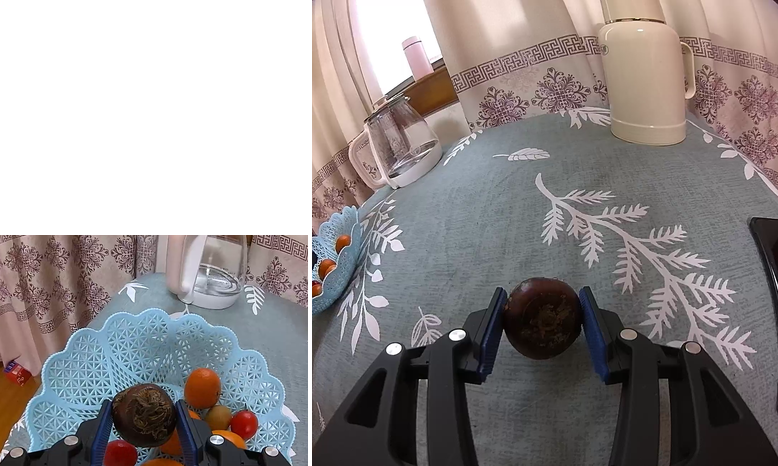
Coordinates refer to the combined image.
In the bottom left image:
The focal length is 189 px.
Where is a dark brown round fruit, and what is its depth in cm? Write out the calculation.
Location: (144, 415)
Opposite edges: (113, 421), (176, 411)
Apparent size = sqrt((176 - 113)^2 + (421 - 411)^2) = 64 px
Real size: about 3.8 cm
Depth = focal length * real size / apparent size = 189 * 3.8 / 64 = 11.2 cm
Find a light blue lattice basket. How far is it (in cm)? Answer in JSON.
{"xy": [114, 347], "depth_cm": 18.7}
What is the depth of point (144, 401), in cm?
10.7
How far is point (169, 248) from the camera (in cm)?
23.8
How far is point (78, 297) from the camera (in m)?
0.612
